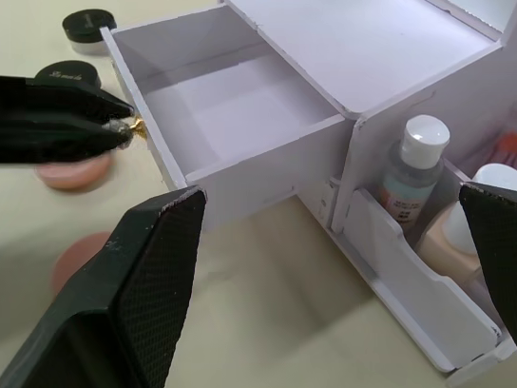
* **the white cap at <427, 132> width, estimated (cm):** 2.1
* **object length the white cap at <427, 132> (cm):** 3.0
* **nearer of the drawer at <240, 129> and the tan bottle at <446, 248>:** tan bottle
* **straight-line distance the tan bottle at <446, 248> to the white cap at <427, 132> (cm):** 6.3
